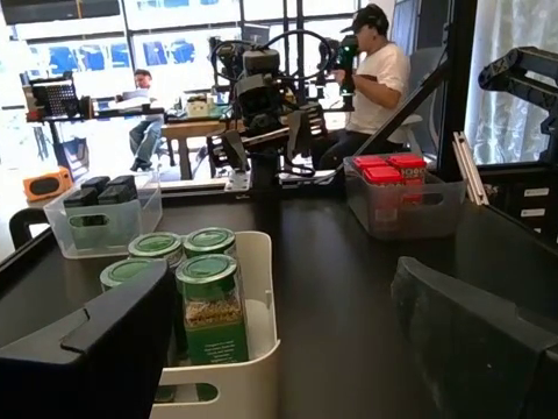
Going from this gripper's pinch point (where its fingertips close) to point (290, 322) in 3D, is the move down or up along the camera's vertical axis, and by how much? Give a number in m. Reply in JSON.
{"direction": "down", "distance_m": 0.085}

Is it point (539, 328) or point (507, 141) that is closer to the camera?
point (539, 328)

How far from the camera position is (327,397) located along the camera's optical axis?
0.887 feet

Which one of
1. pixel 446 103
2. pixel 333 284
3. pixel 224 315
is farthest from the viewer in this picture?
pixel 446 103

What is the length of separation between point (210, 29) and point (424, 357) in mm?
3430

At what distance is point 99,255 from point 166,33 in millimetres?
3063

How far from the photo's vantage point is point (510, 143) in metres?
2.640

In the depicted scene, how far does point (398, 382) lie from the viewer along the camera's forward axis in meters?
0.282

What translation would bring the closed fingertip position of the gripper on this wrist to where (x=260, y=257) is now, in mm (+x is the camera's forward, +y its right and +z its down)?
(281, -21, 30)

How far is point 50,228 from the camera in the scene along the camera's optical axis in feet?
1.844

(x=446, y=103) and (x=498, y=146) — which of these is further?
(x=498, y=146)

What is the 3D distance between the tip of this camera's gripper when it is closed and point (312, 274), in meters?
0.325

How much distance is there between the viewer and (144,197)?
60.7cm

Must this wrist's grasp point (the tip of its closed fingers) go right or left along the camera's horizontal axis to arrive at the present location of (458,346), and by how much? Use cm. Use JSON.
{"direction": "right", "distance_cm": 3.6}

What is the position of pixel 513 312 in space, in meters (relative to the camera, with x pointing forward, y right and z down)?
(0.074, 0.044, 0.020)

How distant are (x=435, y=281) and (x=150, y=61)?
137.01 inches

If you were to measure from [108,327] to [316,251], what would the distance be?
42.3 cm

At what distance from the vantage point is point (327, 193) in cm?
70.0

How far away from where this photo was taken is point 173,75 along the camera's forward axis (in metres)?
3.169

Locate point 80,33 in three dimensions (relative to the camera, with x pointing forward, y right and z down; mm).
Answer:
(3042, -1670, -1485)

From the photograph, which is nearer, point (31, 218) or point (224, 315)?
point (224, 315)

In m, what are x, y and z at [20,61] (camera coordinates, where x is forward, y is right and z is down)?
(3.037, -2.210, -1.269)

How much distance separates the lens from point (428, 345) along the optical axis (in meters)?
0.090

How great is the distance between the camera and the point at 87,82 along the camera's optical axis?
10.311 ft

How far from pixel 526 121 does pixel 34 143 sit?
384.4 centimetres

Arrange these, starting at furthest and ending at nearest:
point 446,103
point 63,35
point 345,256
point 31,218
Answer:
point 63,35 → point 446,103 → point 31,218 → point 345,256

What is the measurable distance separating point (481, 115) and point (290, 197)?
247.5 cm
